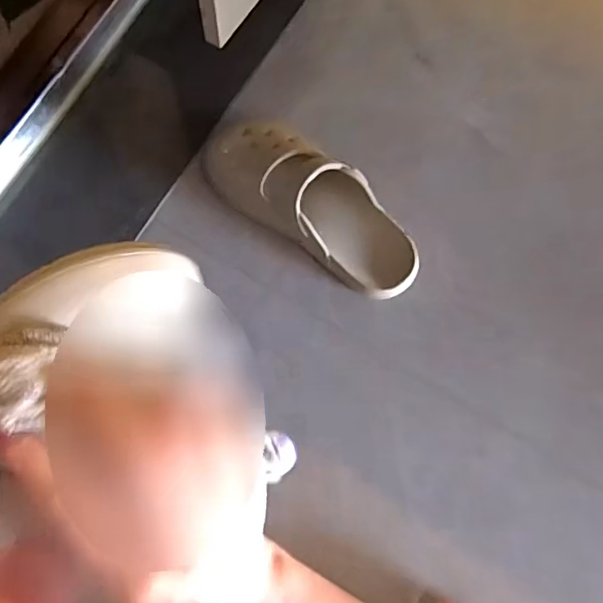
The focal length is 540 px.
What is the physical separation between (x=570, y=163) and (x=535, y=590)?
44.9cm

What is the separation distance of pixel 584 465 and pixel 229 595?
0.461 m

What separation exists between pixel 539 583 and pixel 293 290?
1.175 ft

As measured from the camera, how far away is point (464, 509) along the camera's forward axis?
0.571 metres

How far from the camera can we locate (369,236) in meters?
0.593

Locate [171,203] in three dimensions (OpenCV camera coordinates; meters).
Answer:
(-0.152, -0.113, 0.607)

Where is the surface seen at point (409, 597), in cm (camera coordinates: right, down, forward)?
(9.4, 27.0, 53.3)

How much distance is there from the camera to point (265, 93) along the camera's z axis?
64.6 cm

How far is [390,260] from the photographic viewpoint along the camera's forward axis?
1.922 feet

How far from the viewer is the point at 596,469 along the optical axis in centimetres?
59.0

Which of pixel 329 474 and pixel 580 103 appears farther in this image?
pixel 580 103

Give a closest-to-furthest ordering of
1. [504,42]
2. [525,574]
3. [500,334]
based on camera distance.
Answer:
[525,574]
[500,334]
[504,42]

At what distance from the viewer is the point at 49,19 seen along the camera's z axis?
635 mm

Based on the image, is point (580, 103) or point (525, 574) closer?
point (525, 574)

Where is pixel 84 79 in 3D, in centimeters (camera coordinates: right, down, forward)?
(-27.0, -27.7, 63.0)

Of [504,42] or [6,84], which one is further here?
[504,42]

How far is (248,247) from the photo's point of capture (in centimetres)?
61.5

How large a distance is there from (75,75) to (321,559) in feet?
1.961

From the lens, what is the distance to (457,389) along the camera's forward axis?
603 millimetres

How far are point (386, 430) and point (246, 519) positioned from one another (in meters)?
0.346

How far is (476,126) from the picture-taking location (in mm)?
673

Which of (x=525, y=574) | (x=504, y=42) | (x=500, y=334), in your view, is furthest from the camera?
(x=504, y=42)

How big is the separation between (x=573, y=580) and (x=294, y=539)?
10.16 inches
